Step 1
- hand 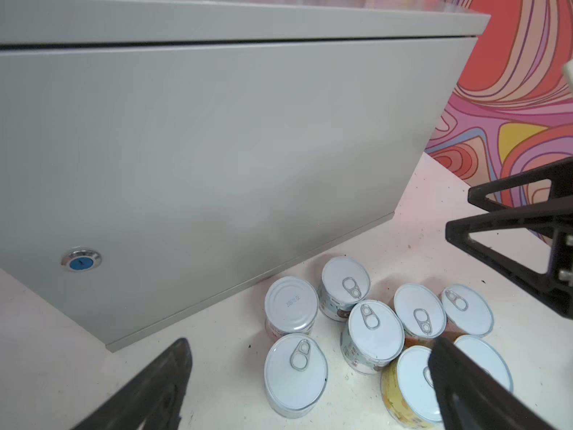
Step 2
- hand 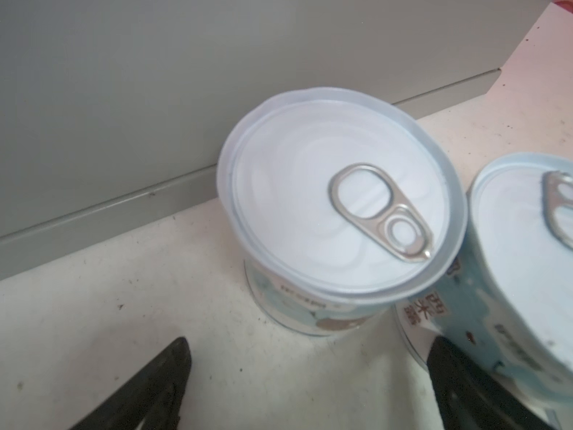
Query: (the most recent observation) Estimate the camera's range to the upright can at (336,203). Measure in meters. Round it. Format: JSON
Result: {"value_m": 0.07}
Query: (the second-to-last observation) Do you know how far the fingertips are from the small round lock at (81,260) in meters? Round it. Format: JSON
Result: {"value_m": 0.24}
